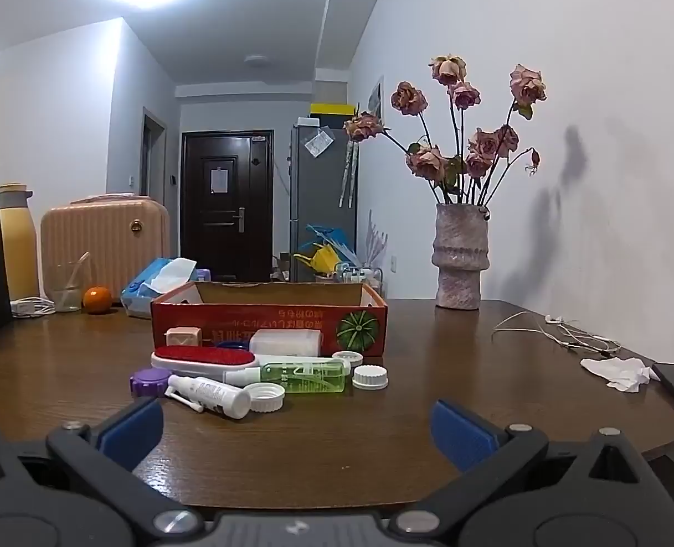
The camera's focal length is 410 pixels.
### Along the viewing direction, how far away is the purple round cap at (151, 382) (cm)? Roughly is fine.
38 cm

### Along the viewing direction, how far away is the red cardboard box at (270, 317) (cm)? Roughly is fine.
53 cm

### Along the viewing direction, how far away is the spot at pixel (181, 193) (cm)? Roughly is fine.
466 cm

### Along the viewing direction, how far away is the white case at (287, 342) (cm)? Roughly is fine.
48 cm

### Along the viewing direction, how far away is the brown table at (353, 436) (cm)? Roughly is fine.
33 cm

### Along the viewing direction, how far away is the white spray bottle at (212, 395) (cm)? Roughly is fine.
35 cm

